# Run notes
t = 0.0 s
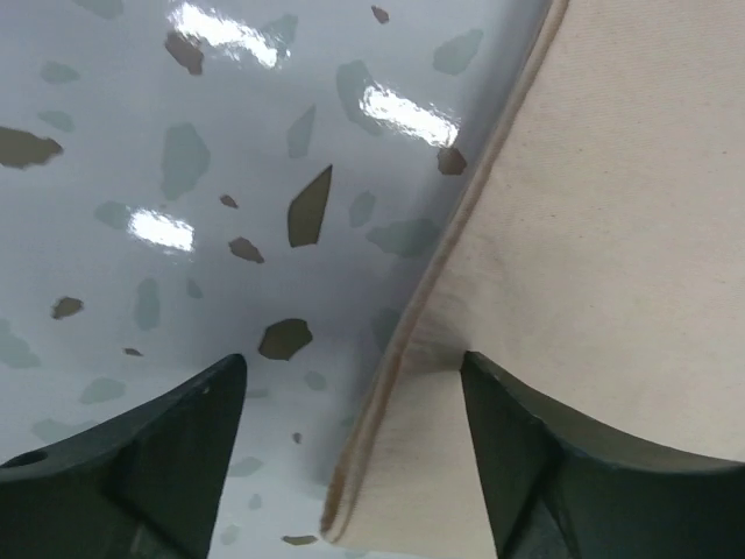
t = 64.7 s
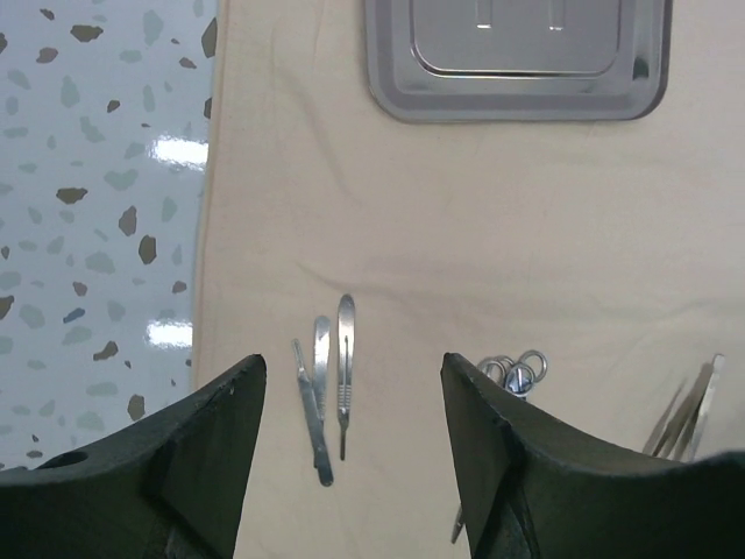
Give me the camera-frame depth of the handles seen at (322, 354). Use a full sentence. Measured from the camera, the handles seen at (322, 354) are 0.35 meters away.
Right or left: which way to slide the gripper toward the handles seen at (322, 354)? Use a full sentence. From the hand's current position, the handles seen at (322, 354) are to the left.
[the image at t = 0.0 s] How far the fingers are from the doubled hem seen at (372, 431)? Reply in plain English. Distance from the fingertips to the doubled hem seen at (372, 431): 0.03 meters.
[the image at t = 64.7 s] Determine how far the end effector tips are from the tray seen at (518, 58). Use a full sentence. The separation between the fingertips and the tray seen at (518, 58) measures 0.30 meters.
